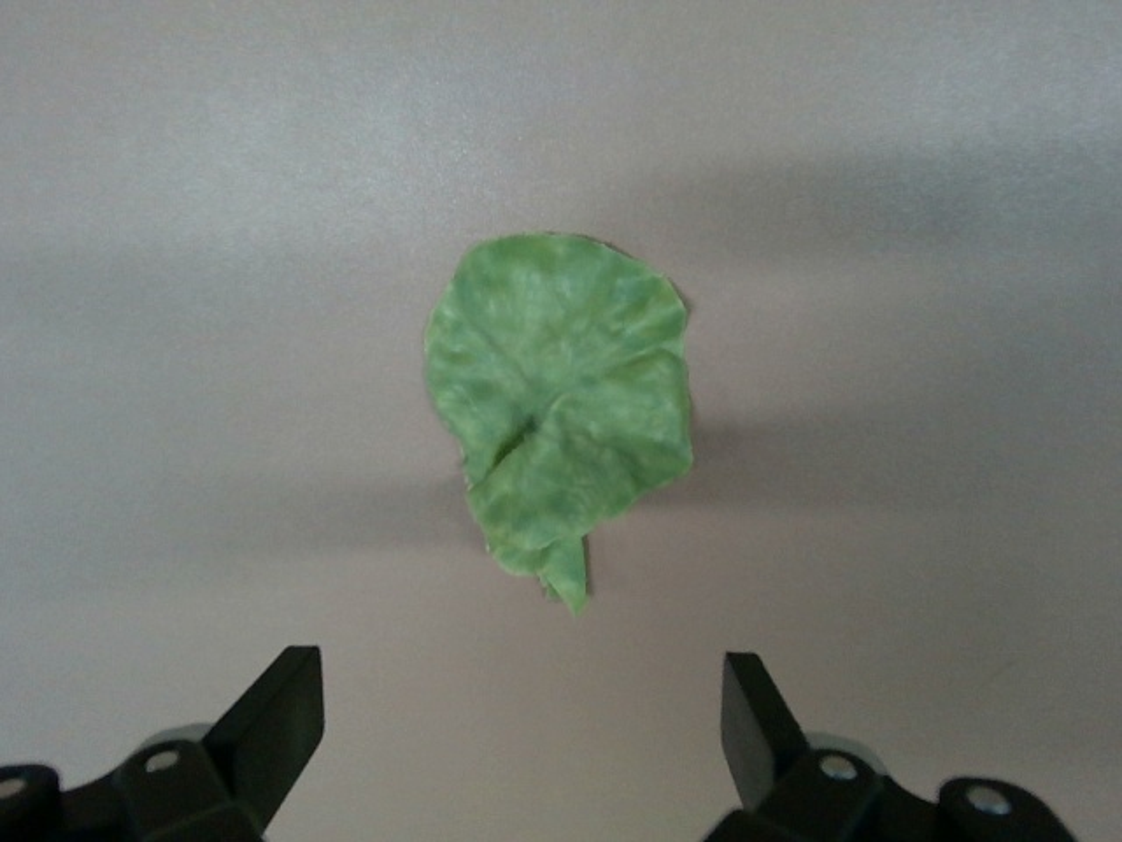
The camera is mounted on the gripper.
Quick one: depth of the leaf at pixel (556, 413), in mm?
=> 255 millimetres
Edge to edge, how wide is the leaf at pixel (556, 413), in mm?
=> 94 millimetres
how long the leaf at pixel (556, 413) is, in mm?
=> 148 millimetres
